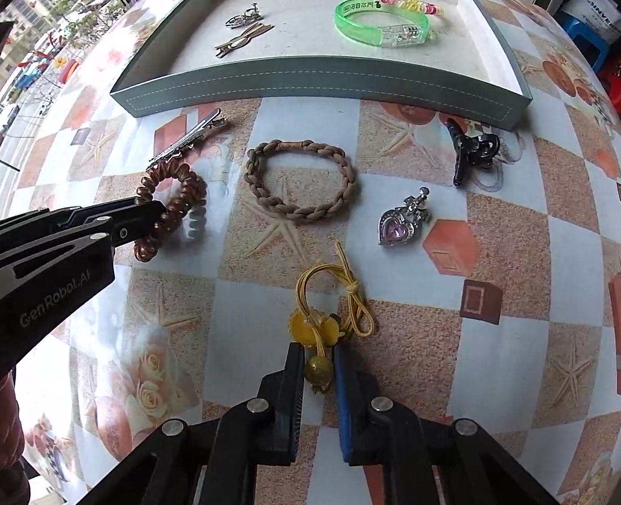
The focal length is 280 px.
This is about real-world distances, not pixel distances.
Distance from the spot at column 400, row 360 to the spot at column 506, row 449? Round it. Approximately 9 centimetres.
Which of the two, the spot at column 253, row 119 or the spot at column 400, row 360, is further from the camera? The spot at column 253, row 119.
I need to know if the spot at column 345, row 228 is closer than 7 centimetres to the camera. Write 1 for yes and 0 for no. 0
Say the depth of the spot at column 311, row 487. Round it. Approximately 11 centimetres.
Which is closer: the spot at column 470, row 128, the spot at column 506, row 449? The spot at column 506, row 449.
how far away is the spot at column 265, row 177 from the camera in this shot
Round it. Approximately 15 centimetres.
